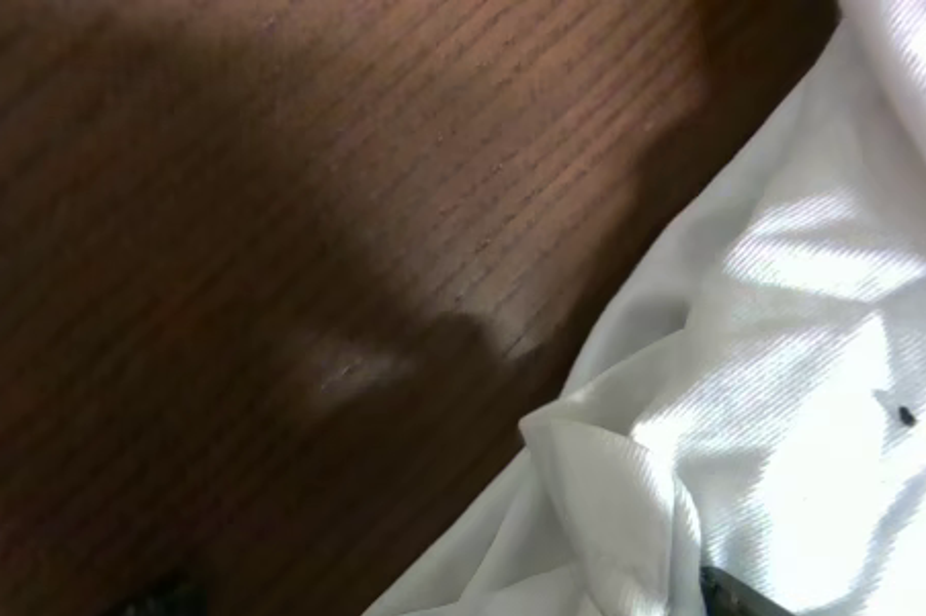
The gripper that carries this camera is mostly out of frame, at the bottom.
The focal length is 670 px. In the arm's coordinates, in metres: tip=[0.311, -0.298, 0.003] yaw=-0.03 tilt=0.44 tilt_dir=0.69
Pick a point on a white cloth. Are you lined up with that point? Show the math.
White cloth: at (861, 285)
Spot straight below the gripper: (416, 574)
Gap right in the picture: about 0.072 m
Gap up in the picture: about 0.046 m
Picture right, in the arm's axes = (cos(yaw), sin(yaw)) = (cos(-0.03), sin(-0.03)) = (1.000, -0.030)
Picture up, in the arm's axes = (-sin(yaw), cos(yaw)) = (0.030, 1.000)
Move = gap right * picture right + gap up * picture up = 0.072 * (1.000, -0.030) + 0.046 * (0.030, 1.000) = (0.073, 0.044) m
Target = tip + move = (0.311, -0.298) + (0.073, 0.044) = (0.384, -0.254) m
Length of the move = sqrt(0.073^2 + 0.044^2) = 0.085 m
Lined up (within 0.02 m)? 0.085 >= 0.02, so no
